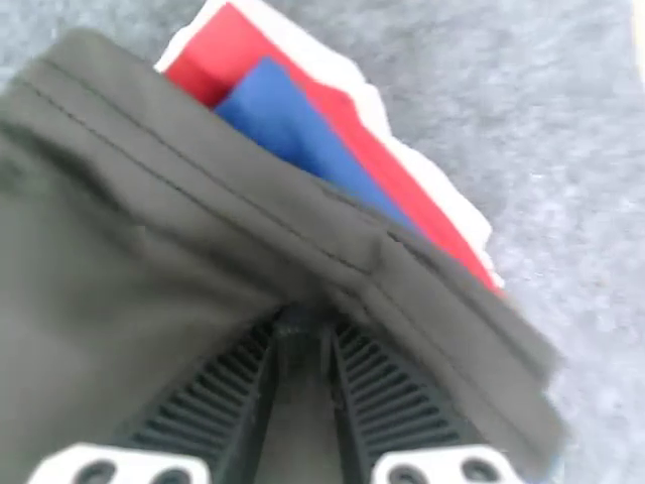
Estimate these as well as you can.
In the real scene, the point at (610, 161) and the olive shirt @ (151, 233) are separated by one hundred ninety-four millimetres, point to point.
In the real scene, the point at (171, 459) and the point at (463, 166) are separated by one hundred fifty-two millimetres, point to point.
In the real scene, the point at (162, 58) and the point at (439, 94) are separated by one hundred two millimetres, point to point.
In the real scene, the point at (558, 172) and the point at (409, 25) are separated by eighty-nine millimetres, point to point.
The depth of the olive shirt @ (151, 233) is one hundred eleven millimetres.
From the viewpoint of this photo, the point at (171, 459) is seventy-one millimetres away.
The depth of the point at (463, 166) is one hundred eighty-four millimetres.
